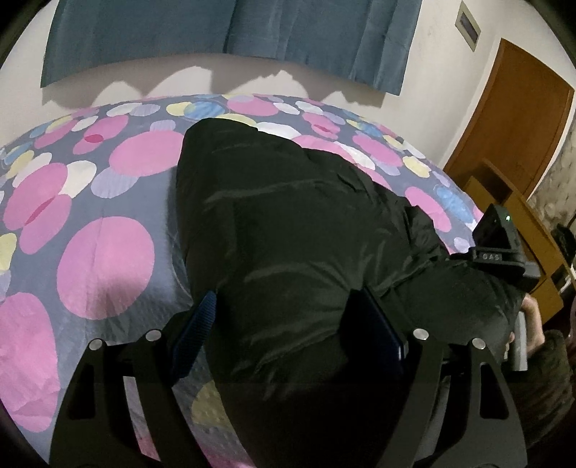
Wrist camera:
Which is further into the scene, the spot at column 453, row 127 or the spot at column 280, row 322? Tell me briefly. the spot at column 453, row 127
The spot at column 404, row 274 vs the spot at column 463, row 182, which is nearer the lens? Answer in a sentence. The closer one is the spot at column 404, row 274.
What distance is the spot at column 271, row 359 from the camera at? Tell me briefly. About 3.3 in.
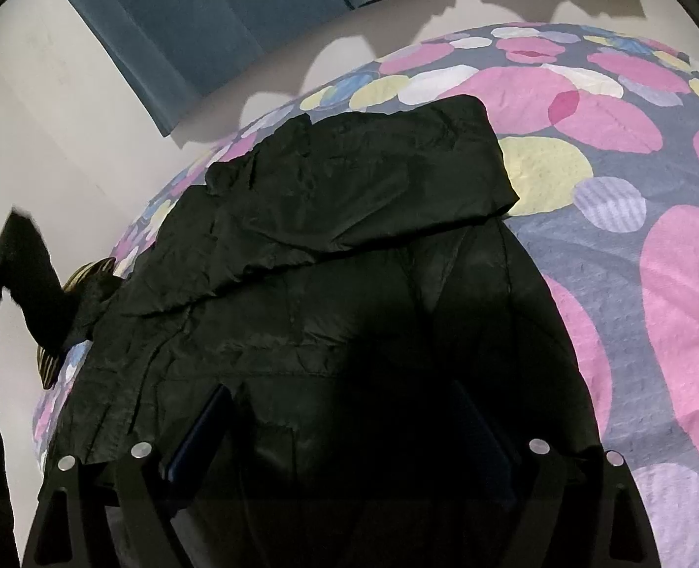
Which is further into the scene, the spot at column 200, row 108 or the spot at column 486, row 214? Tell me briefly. the spot at column 200, row 108
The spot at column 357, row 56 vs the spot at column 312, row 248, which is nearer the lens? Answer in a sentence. The closer one is the spot at column 312, row 248.
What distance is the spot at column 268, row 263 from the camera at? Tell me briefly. About 7.0 in.
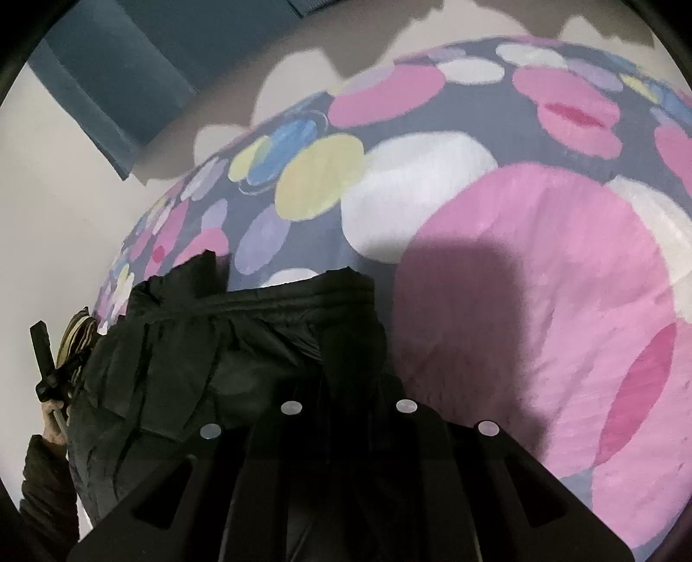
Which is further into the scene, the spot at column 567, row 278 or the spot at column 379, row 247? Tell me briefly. the spot at column 379, row 247
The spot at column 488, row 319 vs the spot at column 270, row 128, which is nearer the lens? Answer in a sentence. The closer one is the spot at column 488, row 319.
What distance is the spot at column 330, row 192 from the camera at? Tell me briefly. About 8.2 in.
